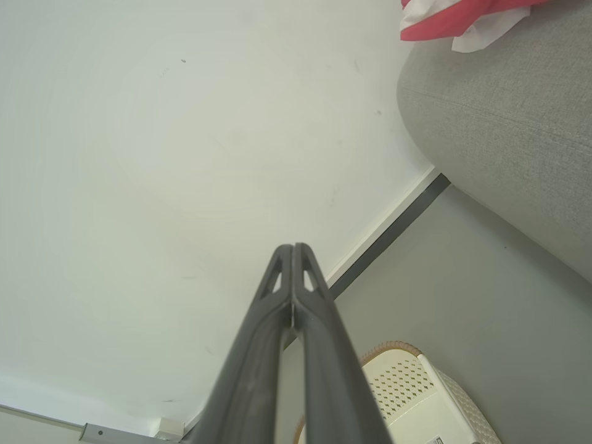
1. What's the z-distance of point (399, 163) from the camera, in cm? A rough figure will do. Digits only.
65
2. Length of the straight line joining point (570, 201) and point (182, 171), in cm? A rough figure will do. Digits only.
58
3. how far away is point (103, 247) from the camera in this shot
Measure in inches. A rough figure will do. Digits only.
25
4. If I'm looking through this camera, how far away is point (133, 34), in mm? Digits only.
494
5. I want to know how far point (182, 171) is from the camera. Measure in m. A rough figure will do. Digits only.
0.60
